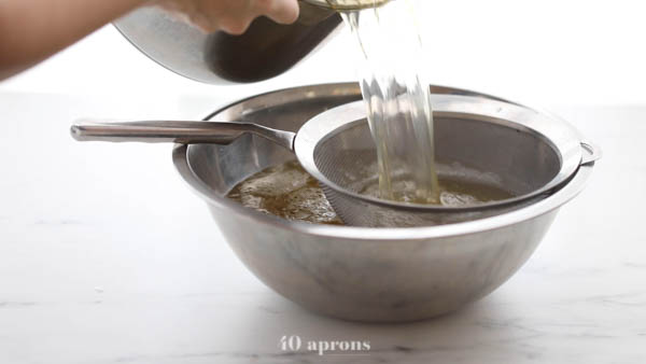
1. Can you tell how far the stainless steel mixing bowl is from the camera in centimetres? Roughly is fine.
82
2. Actual length of the strainer handle at pixel (176, 133), please. Answer in centimetres. Roughly is fine.
16
3. What's the physical length of the fine mesh strainer in centimetres? Roughly is fine.
39
